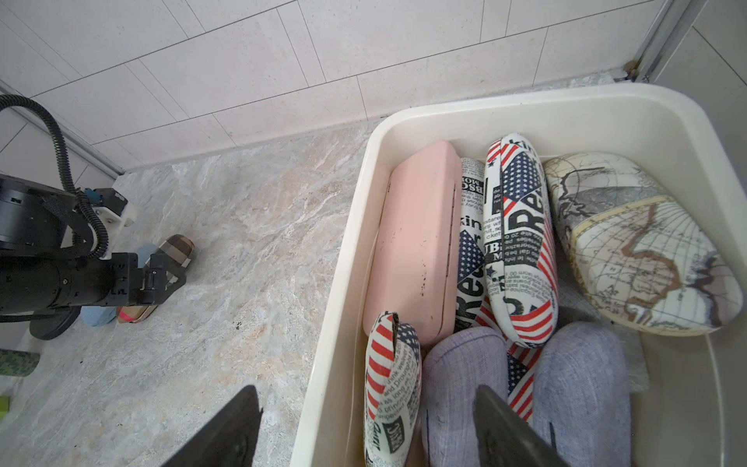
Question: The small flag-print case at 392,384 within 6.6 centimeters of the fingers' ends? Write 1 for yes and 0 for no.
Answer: 1

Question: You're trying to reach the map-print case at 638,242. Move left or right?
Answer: right

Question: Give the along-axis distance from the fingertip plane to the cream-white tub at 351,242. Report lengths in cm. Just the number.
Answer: 12.2

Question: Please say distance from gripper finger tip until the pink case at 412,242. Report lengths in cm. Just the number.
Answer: 12.5

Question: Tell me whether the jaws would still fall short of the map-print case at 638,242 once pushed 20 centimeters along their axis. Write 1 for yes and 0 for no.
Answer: 0

